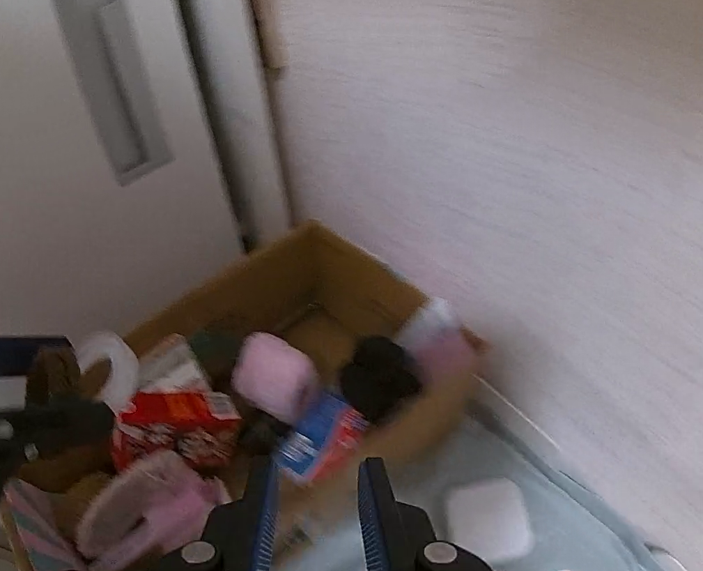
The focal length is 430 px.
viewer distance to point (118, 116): 28.8 cm
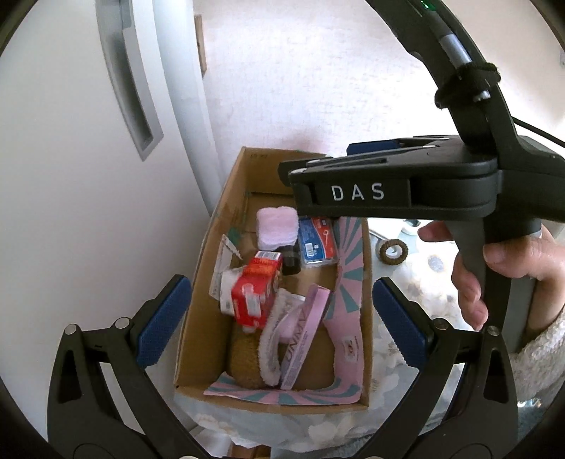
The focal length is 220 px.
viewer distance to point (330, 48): 19.3 cm
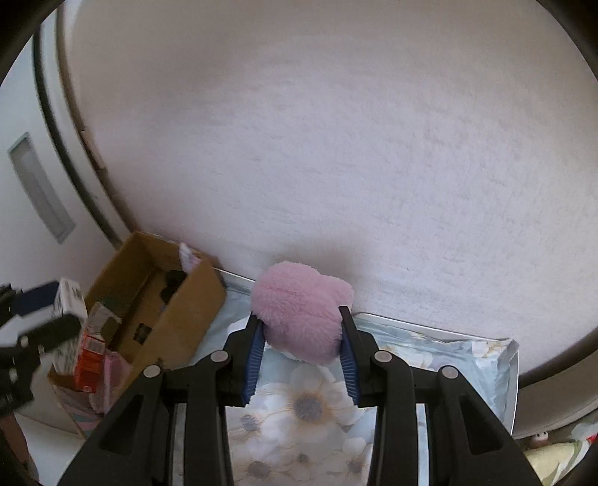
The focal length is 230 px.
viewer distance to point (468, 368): 21.4 cm
